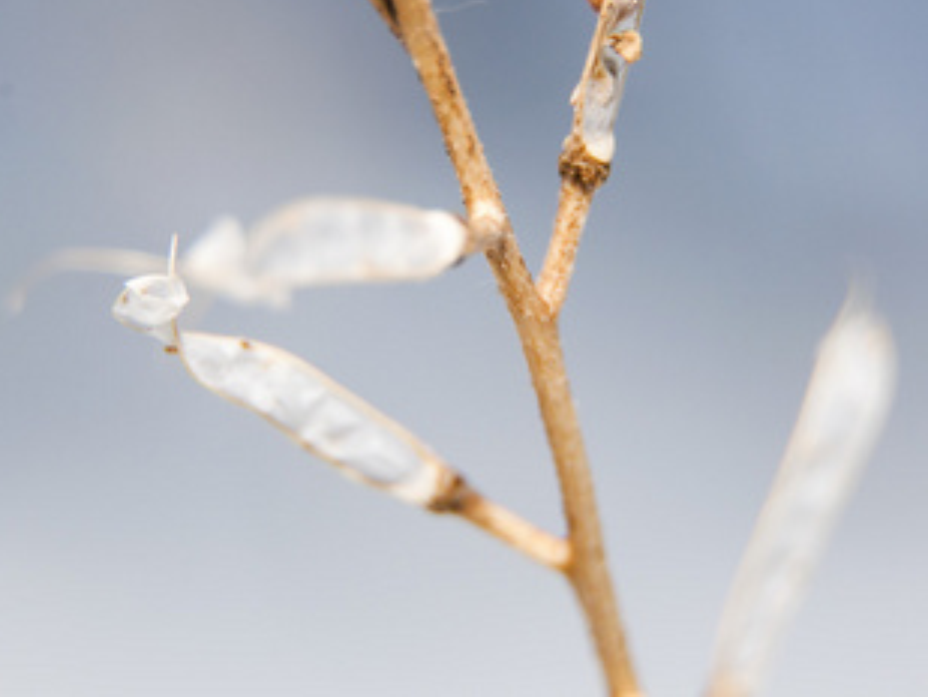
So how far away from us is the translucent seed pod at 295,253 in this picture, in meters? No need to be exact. about 0.06m
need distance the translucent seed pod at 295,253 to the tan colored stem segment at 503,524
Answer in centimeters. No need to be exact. about 2cm
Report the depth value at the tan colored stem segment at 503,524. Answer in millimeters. about 75mm
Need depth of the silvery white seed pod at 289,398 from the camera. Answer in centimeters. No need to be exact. about 8cm
